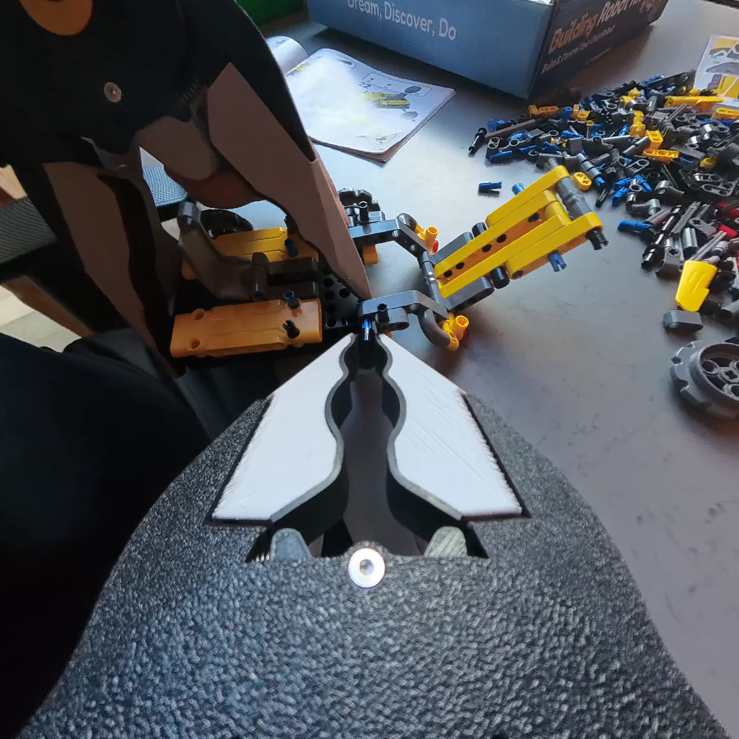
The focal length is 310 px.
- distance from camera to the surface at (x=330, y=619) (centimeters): 4.6
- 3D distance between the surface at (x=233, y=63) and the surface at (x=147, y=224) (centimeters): 7.9
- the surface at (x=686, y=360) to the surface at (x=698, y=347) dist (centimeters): 1.0
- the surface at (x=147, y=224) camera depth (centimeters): 14.7
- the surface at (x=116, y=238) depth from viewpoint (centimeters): 13.5
